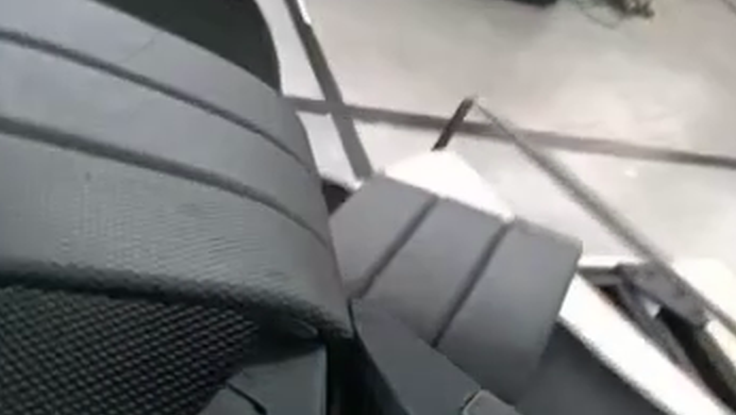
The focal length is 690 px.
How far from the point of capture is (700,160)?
2.78 meters

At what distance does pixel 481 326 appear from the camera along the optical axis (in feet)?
0.63

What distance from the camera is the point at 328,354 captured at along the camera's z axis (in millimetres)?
88

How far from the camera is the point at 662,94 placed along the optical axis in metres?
3.09

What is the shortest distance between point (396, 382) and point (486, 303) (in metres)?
0.12

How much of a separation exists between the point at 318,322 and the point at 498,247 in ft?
0.43

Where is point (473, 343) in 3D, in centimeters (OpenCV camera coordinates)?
(2.7, 3.6, 18.7)

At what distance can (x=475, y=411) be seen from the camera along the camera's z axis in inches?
2.79

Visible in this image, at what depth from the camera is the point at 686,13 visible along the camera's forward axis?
391.8cm

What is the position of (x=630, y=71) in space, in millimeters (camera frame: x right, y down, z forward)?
(1120, -588, 3149)

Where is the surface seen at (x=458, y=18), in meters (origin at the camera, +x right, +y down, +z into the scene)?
(0.353, -0.765, 2.867)

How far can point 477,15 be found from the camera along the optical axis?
9.692ft

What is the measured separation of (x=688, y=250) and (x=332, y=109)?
3.914 feet

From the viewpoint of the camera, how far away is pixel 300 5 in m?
2.45

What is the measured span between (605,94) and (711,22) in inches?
61.56

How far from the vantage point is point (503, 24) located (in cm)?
300.0

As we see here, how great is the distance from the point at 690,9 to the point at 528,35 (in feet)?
4.92

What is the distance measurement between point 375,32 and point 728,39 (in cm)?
234.6
